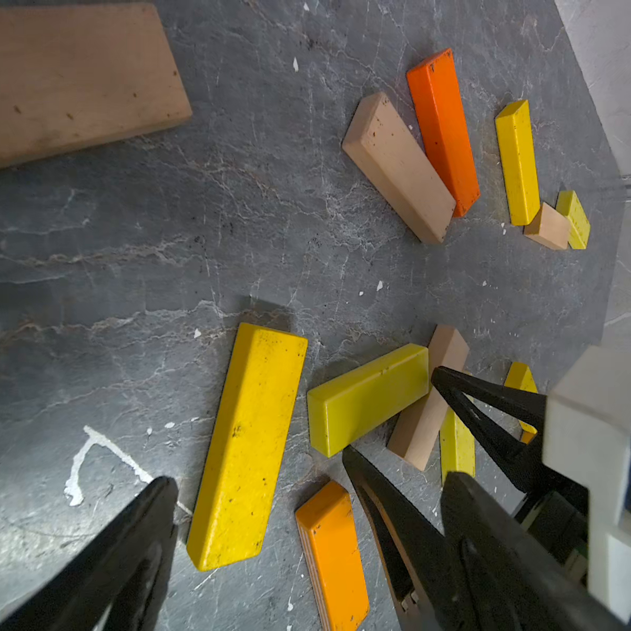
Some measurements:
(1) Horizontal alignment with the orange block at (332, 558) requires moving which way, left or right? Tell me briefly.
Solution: I'd say right.
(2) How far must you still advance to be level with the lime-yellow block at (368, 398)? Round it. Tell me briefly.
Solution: 8 cm more.
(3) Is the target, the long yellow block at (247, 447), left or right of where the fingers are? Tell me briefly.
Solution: My answer: left.
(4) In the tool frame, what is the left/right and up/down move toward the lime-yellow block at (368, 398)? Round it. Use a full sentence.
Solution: Move the gripper 3 cm to the right and 4 cm down.
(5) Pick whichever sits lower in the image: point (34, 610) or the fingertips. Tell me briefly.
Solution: In the image, point (34, 610) appears lower than the fingertips.
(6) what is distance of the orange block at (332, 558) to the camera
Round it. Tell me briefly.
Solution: Looks like 18 cm.
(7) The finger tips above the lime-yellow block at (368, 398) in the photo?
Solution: No.
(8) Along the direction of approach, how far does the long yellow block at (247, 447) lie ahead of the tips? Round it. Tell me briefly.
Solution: Close to 4 cm.
